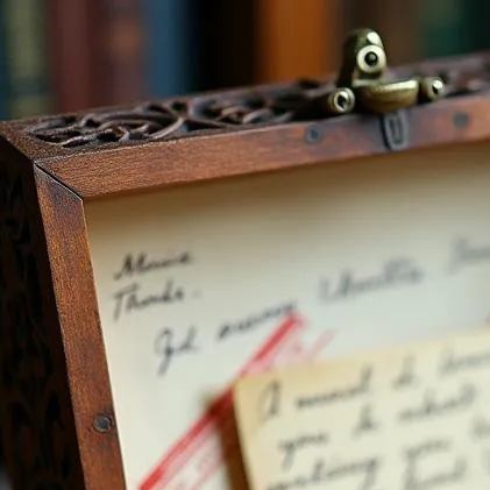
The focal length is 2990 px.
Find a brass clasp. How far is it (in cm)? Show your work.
Location: (374, 82)
Endpoints: (336, 76), (446, 92)
Size in pixels = √((446 - 336)² + (92 - 76)²) = 111 px
Actual size ≈ 3.1 cm
Depth = focal length · actual size / size in pixels = 2990 · 3.1 / 111 = 83.5 cm
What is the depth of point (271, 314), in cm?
85.7
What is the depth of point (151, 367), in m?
0.834
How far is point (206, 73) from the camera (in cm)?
105.2
